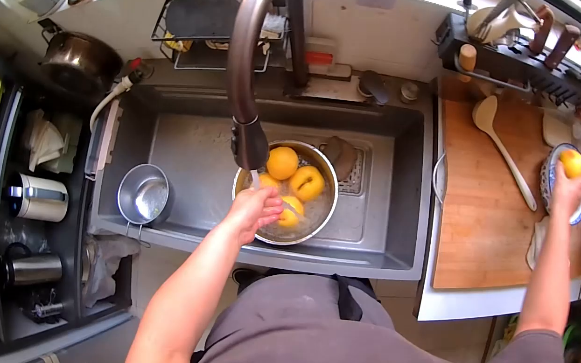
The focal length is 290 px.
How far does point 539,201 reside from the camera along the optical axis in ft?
1.615

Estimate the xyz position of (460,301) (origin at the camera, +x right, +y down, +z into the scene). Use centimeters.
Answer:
(36.4, 26.8, 50.8)

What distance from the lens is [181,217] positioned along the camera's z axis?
79.5 cm

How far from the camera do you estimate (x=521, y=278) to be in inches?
19.16

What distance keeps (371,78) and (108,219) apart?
0.704m

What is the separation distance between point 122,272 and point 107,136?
95.9 cm

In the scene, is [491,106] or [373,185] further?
[373,185]

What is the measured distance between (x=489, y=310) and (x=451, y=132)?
0.427m

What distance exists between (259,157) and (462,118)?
458 millimetres

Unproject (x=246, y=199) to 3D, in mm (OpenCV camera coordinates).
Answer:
(-74, 30, 477)

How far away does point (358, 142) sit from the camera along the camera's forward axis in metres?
0.786

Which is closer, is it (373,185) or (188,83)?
(188,83)

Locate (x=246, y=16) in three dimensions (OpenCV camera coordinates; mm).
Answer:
(-41, -147, 226)

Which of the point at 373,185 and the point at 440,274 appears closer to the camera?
the point at 440,274

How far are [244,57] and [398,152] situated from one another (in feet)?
2.034

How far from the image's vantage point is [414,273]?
544 mm

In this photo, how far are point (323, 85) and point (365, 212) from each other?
1.187ft

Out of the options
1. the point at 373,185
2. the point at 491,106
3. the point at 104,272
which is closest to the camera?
the point at 491,106

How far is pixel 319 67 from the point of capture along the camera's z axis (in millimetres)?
570

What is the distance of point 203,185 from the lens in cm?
80.9

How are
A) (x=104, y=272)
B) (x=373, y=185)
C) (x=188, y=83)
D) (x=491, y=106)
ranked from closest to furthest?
1. (x=491, y=106)
2. (x=188, y=83)
3. (x=373, y=185)
4. (x=104, y=272)

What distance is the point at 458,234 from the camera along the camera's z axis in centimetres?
52.0

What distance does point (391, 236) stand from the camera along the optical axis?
2.345 feet
